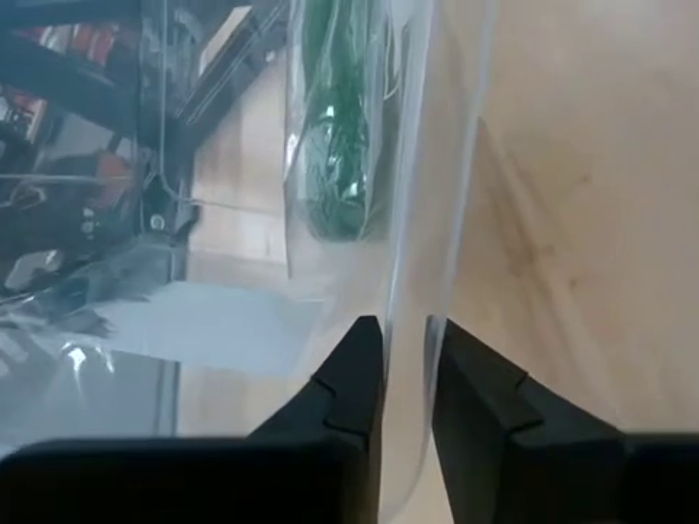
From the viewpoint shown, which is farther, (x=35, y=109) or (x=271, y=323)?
(x=35, y=109)

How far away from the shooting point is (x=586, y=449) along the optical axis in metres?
0.044

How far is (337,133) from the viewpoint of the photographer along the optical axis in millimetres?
280

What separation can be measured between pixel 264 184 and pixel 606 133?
0.616 feet

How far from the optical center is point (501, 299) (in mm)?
198

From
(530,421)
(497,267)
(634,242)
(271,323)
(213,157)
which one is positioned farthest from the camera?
(213,157)

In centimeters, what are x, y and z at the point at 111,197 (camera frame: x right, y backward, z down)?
(-15.6, -31.4, -4.3)

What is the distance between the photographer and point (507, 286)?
197mm

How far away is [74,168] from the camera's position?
1.040ft

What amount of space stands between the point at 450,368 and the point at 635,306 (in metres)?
0.109

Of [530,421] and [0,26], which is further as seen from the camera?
[0,26]

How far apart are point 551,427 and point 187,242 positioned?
281mm

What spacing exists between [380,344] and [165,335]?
228 mm

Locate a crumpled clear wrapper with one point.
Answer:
(76, 382)

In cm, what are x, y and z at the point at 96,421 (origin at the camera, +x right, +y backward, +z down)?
(-14.7, -27.7, 9.3)

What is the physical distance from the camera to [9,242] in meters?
0.308

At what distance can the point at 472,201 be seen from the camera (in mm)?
225

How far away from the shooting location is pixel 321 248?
0.276 m
